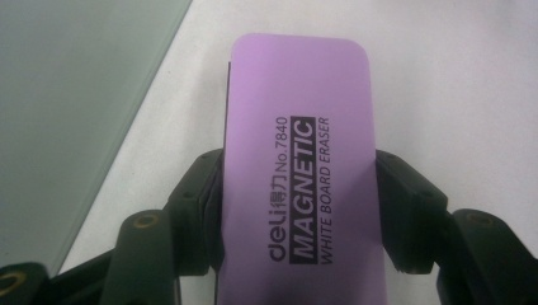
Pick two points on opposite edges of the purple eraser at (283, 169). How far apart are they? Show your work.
True span ≈ 4.3 cm
Edges: (225, 169), (374, 169)
Apparent span = 374 - 225 = 149 px
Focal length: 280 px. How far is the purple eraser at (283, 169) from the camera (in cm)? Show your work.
Depth = focal length · true span / apparent span = 280 · 4.3 / 149 = 8.1 cm
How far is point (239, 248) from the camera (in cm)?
7.1
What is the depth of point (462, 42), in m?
0.14
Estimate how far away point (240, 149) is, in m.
0.08
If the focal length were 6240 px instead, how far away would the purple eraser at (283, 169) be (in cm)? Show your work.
Depth = focal length · true span / apparent span = 6240 · 4.3 / 149 = 180.1 cm
